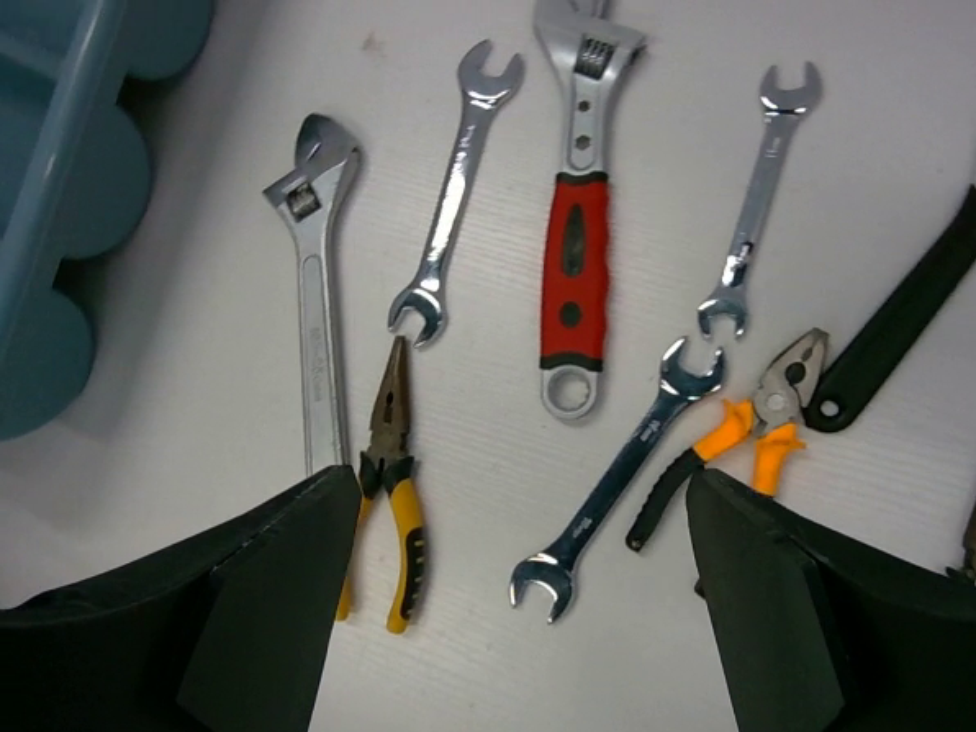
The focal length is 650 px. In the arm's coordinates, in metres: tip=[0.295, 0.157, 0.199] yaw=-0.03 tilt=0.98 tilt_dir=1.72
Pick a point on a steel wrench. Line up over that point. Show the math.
Steel wrench: at (619, 488)
Going straight down, the gripper lands at: (618, 468)
Offset right in the image ≈ 0.000 m
Offset up in the image ≈ -0.010 m
Image right, in the arm's axes = (cos(yaw), sin(yaw)) = (cos(-0.03), sin(-0.03)) = (1.000, -0.030)
Image up, in the arm's axes = (-sin(yaw), cos(yaw)) = (0.030, 1.000)
Move = offset right * image right + offset up * image up = 0.000 * (1.000, -0.030) + (-0.010) * (0.030, 1.000) = (0.000, -0.010) m
Goal = tip + move = (0.295, 0.157) + (0.000, -0.010) = (0.295, 0.147) m
Length of the move = sqrt(0.000^2 + (-0.010)^2) = 0.010 m
Lined up before moving (within 0.02 m)? 0.010 < 0.02, so yes
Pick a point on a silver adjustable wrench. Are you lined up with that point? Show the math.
Silver adjustable wrench: at (315, 311)
Going straight down, the gripper lands at: (618, 468)
Offset right in the image ≈ -0.178 m
Offset up in the image ≈ 0.093 m
Image right, in the arm's axes = (cos(yaw), sin(yaw)) = (cos(-0.03), sin(-0.03)) = (1.000, -0.030)
Image up, in the arm's axes = (-sin(yaw), cos(yaw)) = (0.030, 1.000)
Move = offset right * image right + offset up * image up = -0.178 * (1.000, -0.030) + 0.093 * (0.030, 1.000) = (-0.175, 0.098) m
Goal = tip + move = (0.295, 0.157) + (-0.175, 0.098) = (0.120, 0.255) m
Length of the move = sqrt((-0.175)^2 + 0.098^2) = 0.201 m
Lined up (within 0.02 m)? 0.201 >= 0.02, so no
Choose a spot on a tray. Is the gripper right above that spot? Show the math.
Tray: at (66, 197)
Going straight down, the gripper lands at: (618, 468)
Offset right in the image ≈ -0.292 m
Offset up in the image ≈ 0.149 m
Image right, in the arm's axes = (cos(yaw), sin(yaw)) = (cos(-0.03), sin(-0.03)) = (1.000, -0.030)
Image up, in the arm's axes = (-sin(yaw), cos(yaw)) = (0.030, 1.000)
Move = offset right * image right + offset up * image up = -0.292 * (1.000, -0.030) + 0.149 * (0.030, 1.000) = (-0.288, 0.158) m
Goal = tip + move = (0.295, 0.157) + (-0.288, 0.158) = (0.007, 0.315) m
Length of the move = sqrt((-0.288)^2 + 0.158^2) = 0.328 m
Lined up (within 0.02 m)? 0.328 >= 0.02, so no
